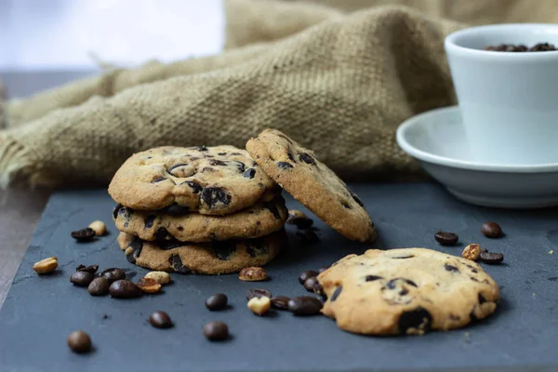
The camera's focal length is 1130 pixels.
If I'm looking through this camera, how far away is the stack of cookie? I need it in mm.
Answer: 437 mm.
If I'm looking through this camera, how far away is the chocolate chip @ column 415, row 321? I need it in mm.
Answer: 386 mm.
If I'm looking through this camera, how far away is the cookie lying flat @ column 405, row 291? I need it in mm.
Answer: 394 mm.
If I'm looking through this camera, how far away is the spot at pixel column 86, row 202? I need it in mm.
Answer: 541 mm.
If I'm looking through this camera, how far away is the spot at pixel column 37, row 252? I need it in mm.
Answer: 472 mm.
